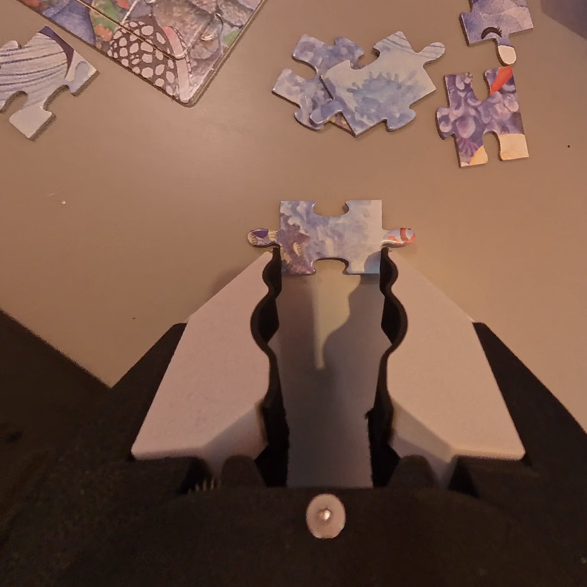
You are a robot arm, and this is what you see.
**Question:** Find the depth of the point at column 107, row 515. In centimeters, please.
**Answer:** approx. 5.7 centimeters

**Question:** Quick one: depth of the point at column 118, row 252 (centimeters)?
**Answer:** approx. 17.0 centimeters

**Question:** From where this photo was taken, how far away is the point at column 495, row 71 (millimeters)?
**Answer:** approx. 153 millimeters

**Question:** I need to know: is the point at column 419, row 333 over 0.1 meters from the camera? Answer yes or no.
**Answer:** no

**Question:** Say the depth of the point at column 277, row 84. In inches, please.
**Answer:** approx. 6.4 inches

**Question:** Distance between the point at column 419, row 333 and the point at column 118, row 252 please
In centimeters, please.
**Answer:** approx. 14.6 centimeters

